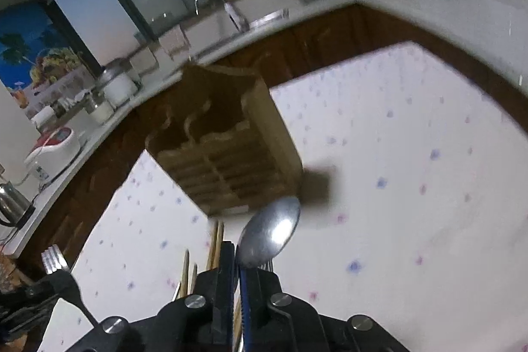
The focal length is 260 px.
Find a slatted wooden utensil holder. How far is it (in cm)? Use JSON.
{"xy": [223, 143], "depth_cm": 26.6}
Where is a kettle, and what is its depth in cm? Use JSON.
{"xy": [7, 197], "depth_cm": 89.6}
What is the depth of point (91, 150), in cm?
123.3
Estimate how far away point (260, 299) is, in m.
0.081
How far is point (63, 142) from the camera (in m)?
1.149
